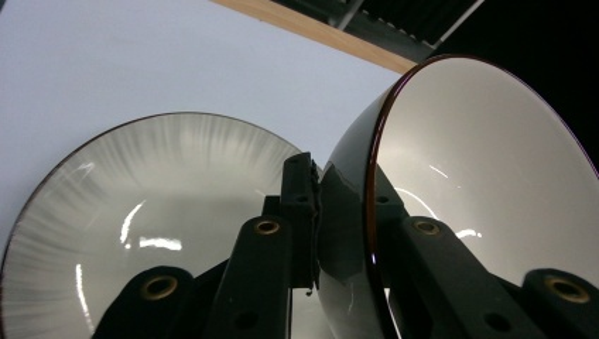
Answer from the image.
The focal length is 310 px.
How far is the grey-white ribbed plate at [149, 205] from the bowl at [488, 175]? Roughly 7.7 inches
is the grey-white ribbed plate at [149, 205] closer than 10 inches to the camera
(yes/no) Yes
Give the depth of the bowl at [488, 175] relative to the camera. Roughly 6.9 inches
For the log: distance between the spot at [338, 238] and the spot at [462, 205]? Roughly 5.0 inches
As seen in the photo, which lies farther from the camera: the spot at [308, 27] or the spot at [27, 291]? The spot at [308, 27]
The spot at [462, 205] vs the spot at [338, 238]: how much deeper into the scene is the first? Roughly 3.7 inches
